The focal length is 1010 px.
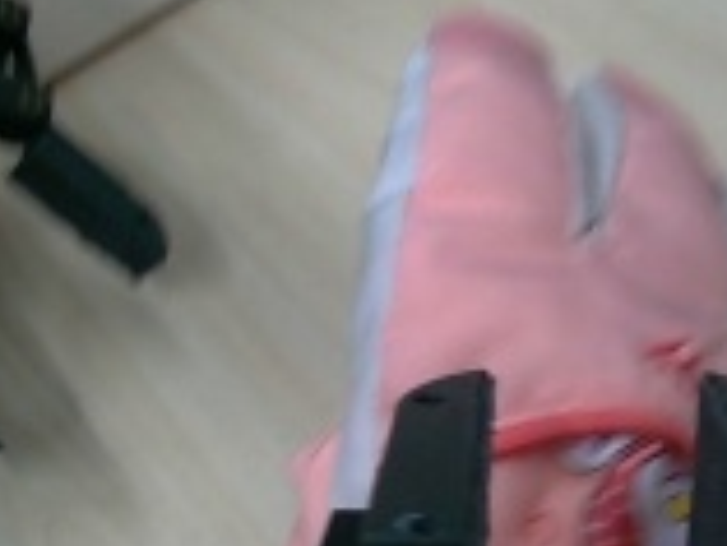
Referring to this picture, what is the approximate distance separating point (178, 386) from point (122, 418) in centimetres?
1.6

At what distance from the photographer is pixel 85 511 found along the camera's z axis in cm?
24.6

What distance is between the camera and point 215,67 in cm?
33.8

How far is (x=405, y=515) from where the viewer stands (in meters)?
0.075

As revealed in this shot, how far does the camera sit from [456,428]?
3.56 inches

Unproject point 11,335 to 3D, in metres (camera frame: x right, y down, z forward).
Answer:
(-0.095, 0.018, 0.288)

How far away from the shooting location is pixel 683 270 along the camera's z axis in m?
0.175

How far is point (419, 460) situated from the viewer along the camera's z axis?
84 mm

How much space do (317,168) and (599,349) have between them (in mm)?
152

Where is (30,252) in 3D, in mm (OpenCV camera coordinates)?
(-95, -5, 307)

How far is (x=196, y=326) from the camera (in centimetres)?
27.2

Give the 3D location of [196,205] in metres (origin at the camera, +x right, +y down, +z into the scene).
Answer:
(-0.047, -0.018, 0.301)

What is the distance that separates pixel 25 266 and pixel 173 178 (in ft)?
0.161

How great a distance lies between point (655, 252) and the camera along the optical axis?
17.6cm

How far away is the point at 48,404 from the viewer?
26.9 cm

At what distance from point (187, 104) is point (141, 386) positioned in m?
0.105
